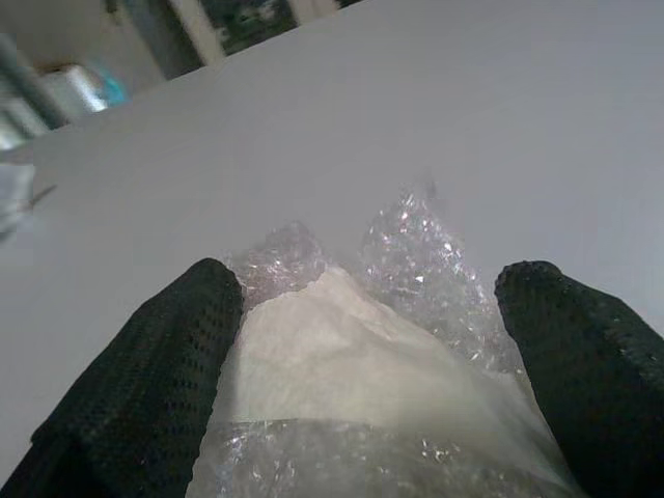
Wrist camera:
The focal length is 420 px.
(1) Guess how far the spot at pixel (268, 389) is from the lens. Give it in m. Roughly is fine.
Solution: 0.09 m
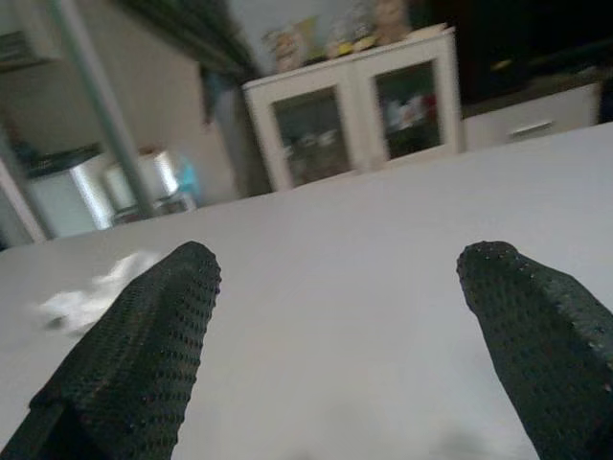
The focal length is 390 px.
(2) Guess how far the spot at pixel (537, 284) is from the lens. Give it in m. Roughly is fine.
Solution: 0.07 m
